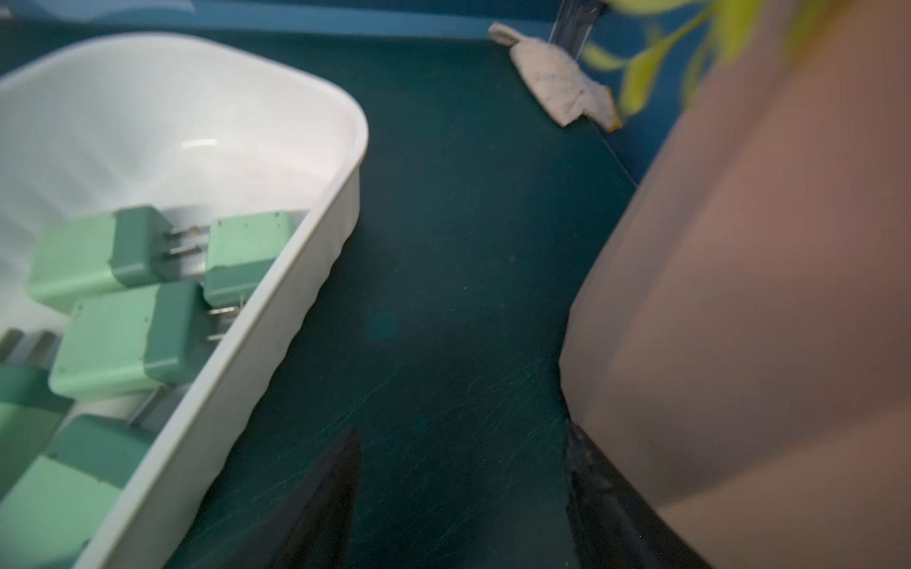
| wrist-cam end effector alignment to the white cloth near x=556, y=83 | 10 cm to the right, then 10 cm up |
| gripper advance to level with the white cloth near x=556, y=83 | 33 cm |
